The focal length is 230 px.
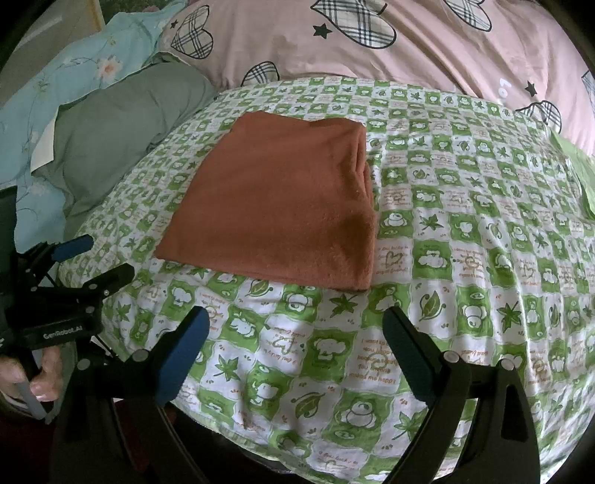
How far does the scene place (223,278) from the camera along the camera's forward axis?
0.233m

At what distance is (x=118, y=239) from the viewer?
305 mm

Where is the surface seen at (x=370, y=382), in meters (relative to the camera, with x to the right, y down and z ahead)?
(0.054, 0.098, 0.137)

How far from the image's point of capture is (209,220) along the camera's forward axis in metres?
0.238

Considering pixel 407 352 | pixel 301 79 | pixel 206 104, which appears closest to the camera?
pixel 407 352

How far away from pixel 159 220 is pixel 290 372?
29.3 cm

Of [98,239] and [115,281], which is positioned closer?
[115,281]

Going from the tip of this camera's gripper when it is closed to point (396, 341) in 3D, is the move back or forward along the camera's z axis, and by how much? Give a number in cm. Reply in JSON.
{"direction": "back", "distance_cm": 3.6}

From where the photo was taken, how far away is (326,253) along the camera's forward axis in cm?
19.2

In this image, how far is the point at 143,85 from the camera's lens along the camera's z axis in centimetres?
42.3

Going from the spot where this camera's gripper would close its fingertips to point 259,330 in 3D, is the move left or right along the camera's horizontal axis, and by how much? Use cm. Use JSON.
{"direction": "left", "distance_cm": 3.3}

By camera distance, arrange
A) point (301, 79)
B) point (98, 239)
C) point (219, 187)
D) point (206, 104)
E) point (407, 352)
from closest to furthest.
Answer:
1. point (407, 352)
2. point (219, 187)
3. point (98, 239)
4. point (301, 79)
5. point (206, 104)

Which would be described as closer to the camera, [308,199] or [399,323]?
[399,323]

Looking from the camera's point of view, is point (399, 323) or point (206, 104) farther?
point (206, 104)

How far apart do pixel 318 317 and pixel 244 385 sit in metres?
0.090

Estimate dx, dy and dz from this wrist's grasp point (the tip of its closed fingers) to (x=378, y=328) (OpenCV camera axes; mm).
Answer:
(63, 28, 33)

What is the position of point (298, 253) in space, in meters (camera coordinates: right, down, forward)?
(0.002, 0.007, 0.199)

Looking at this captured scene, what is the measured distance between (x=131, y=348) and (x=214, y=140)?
417 mm

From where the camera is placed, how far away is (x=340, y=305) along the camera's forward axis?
0.197m

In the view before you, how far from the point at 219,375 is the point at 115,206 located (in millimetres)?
424

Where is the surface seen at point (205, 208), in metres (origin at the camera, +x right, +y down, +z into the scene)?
(-0.103, -0.043, 0.248)

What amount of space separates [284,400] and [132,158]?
617mm

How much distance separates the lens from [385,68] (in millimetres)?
397

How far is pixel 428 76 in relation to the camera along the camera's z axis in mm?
367

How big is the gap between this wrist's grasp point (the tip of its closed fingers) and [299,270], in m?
0.066

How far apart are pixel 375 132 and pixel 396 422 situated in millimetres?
408

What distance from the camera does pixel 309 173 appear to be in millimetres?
253
